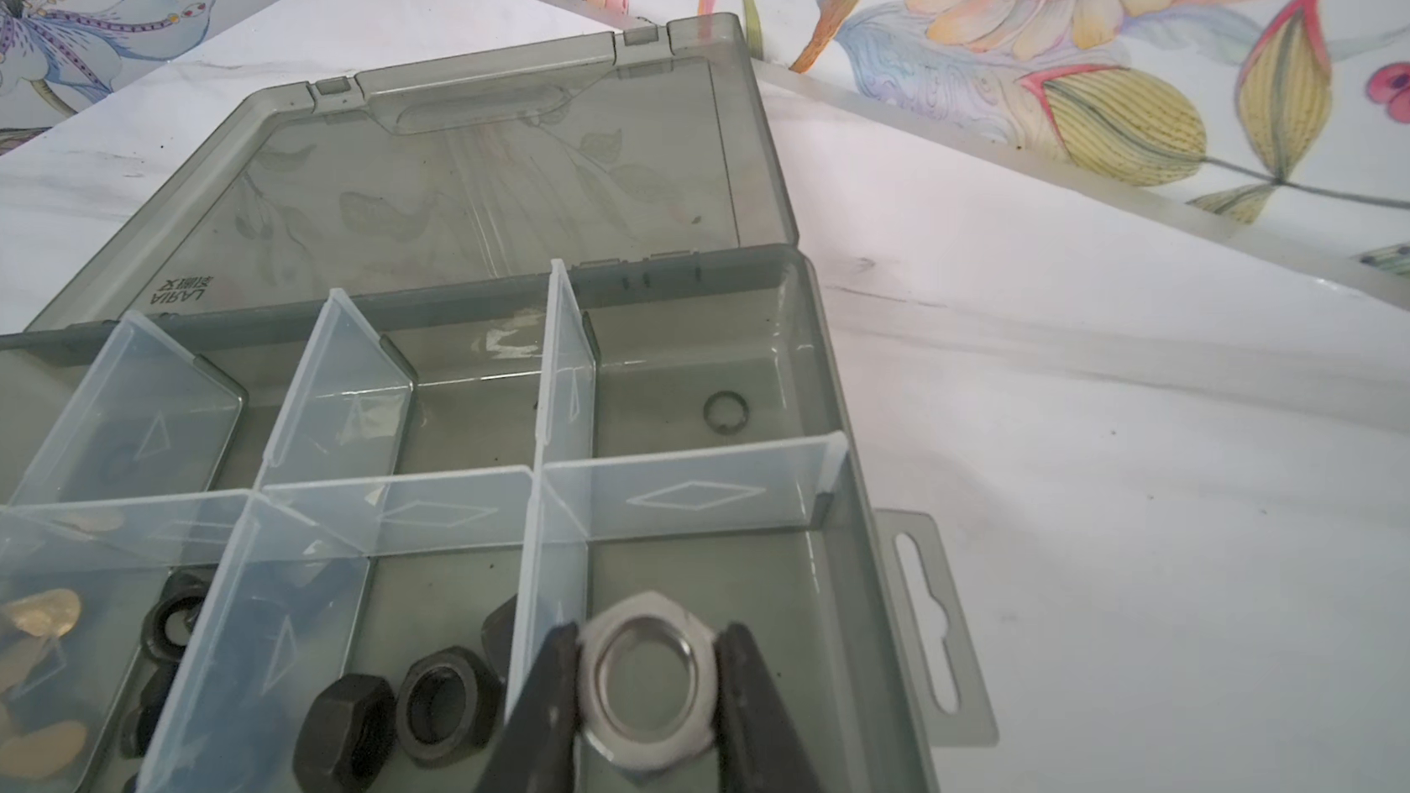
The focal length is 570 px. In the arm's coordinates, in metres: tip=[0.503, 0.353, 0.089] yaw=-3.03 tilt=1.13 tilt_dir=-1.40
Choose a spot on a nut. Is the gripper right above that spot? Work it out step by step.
Nut: pixel (345, 735)
Where the gripper would land: (634, 656)
Gap right in the picture ~ -0.077 m
Gap up in the picture ~ -0.005 m
Picture right, in the arm's axes = (cos(yaw), sin(yaw)) = (cos(-3.03), sin(-3.03)) = (-0.994, -0.111)
Picture up, in the arm's axes = (-sin(yaw), cos(yaw)) = (0.111, -0.994)
Move = gap right * picture right + gap up * picture up = -0.077 * (-0.994, -0.111) + (-0.005) * (0.111, -0.994) = (0.076, 0.014) m
New position = tip + move = (0.503, 0.353) + (0.076, 0.014) = (0.579, 0.367) m
Length of the move = sqrt(0.076**2 + 0.014**2) = 0.077 m
Lined up (within 0.02 m)? 0.077 >= 0.02, so no
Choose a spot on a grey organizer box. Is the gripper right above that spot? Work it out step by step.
Grey organizer box: pixel (385, 428)
Where the gripper would land: (634, 656)
Gap right in the picture ~ -0.096 m
Gap up in the picture ~ 0.079 m
Picture right, in the arm's axes = (cos(yaw), sin(yaw)) = (cos(-3.03), sin(-3.03)) = (-0.994, -0.111)
Picture up, in the arm's axes = (-sin(yaw), cos(yaw)) = (0.111, -0.994)
Move = gap right * picture right + gap up * picture up = -0.096 * (-0.994, -0.111) + 0.079 * (0.111, -0.994) = (0.104, -0.068) m
New position = tip + move = (0.503, 0.353) + (0.104, -0.068) = (0.607, 0.285) m
Length of the move = sqrt(0.104**2 + (-0.068)**2) = 0.124 m
Lined up (within 0.02 m)? 0.124 >= 0.02, so no
